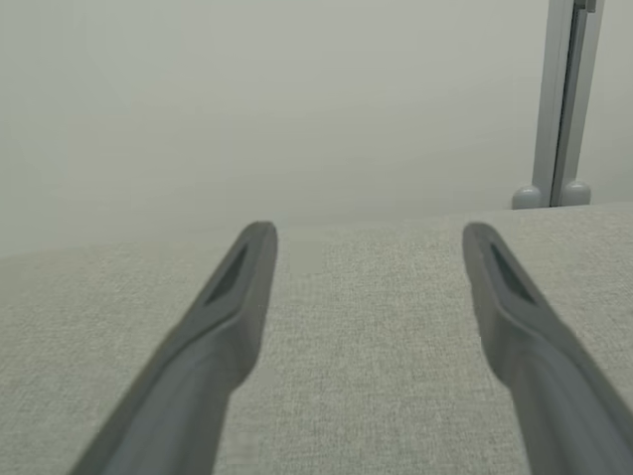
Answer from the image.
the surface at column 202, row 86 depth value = 62.1 centimeters
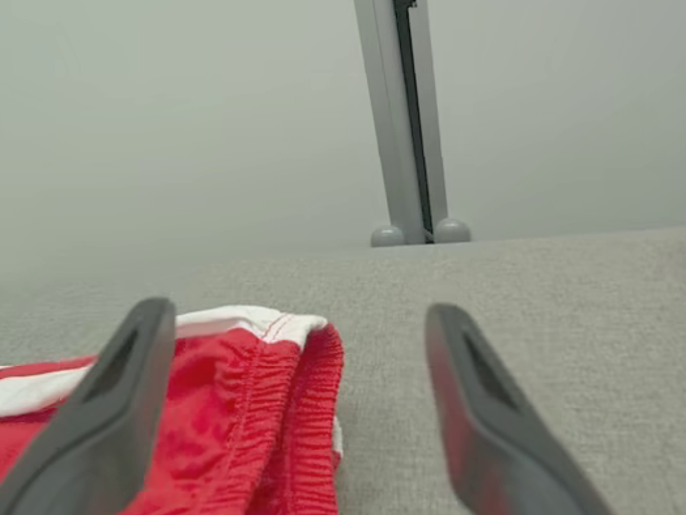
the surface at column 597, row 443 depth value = 23.7 centimeters
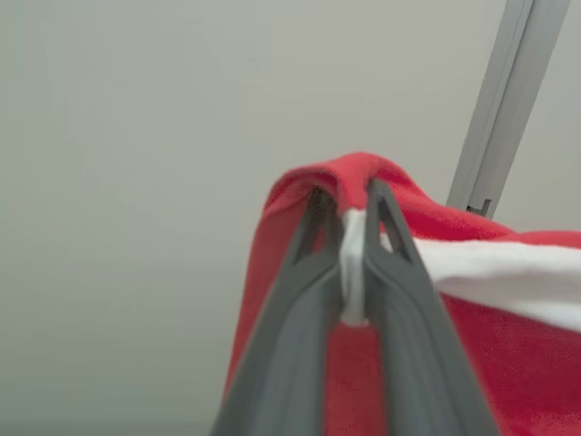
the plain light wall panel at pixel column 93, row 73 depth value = 43.2 centimeters
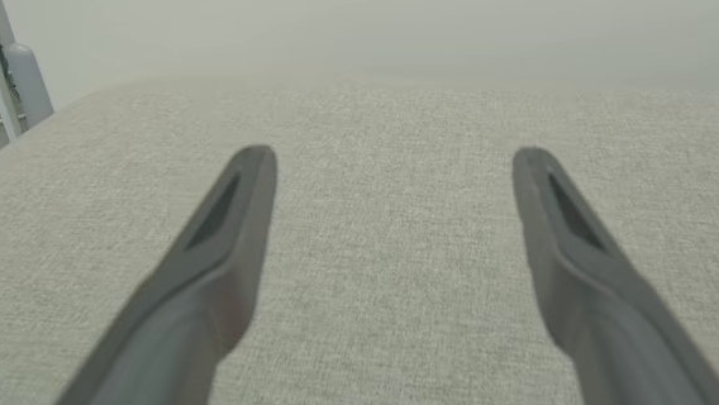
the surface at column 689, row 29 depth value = 64.6 centimeters
